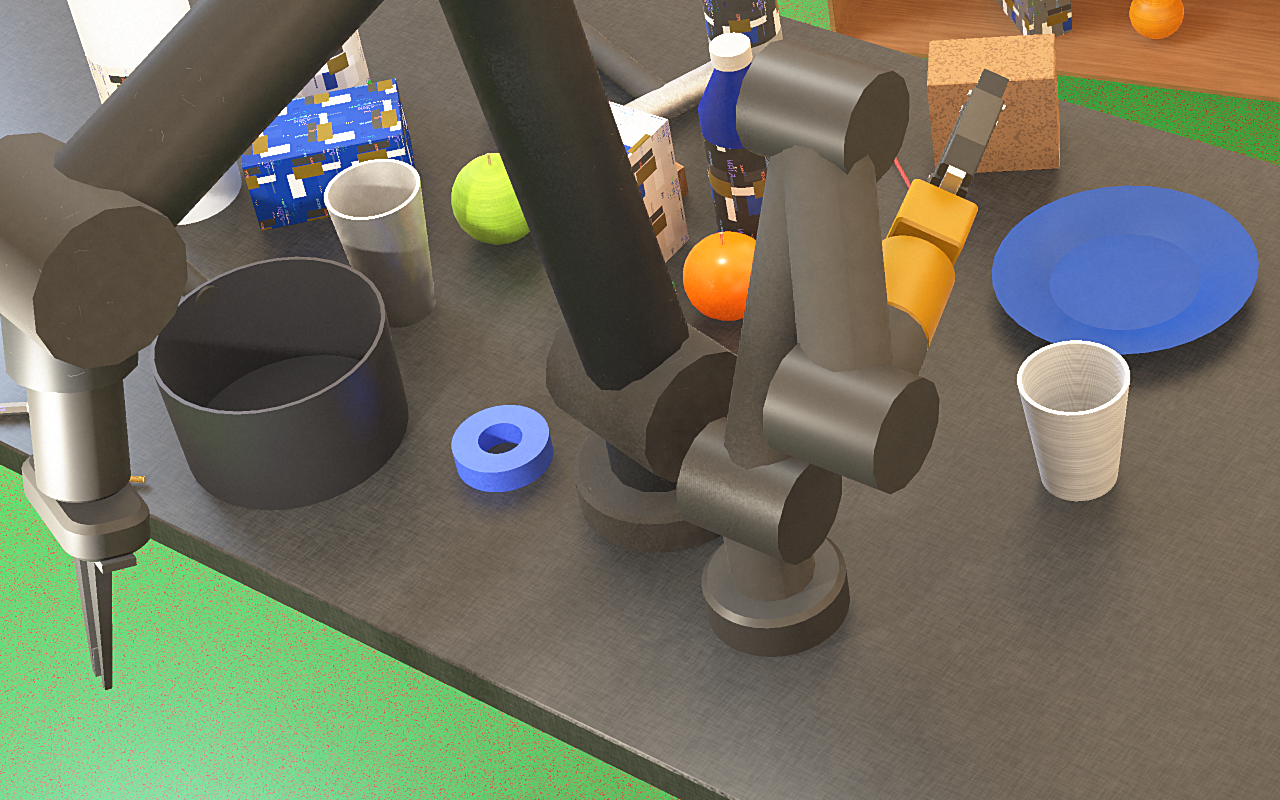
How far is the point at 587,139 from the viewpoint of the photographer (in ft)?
5.584

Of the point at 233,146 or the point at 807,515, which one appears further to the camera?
the point at 807,515

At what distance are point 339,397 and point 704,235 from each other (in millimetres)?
354

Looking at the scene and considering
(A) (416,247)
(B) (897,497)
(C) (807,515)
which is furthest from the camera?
(A) (416,247)

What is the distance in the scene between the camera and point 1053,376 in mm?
1897

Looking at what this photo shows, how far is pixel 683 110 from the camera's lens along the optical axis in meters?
2.283

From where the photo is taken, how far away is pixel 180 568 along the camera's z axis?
324.4 centimetres

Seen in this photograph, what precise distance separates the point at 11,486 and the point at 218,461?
1477 millimetres

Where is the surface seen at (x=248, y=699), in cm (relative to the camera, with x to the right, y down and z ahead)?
(-42.4, 32.5, 307.3)

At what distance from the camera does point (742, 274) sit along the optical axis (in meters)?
2.050

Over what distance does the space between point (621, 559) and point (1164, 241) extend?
48.3 cm

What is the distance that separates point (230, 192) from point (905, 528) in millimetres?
687

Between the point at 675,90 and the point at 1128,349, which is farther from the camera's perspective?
the point at 675,90

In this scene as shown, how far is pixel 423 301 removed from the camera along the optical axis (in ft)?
7.007

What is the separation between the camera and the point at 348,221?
2.066 metres

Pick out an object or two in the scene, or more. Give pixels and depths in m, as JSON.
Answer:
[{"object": "box", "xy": [1024, 97], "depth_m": 2.126}]

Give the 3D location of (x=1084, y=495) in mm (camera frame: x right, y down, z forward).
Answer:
(297, 64, 1895)

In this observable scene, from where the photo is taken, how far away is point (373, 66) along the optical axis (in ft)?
7.905
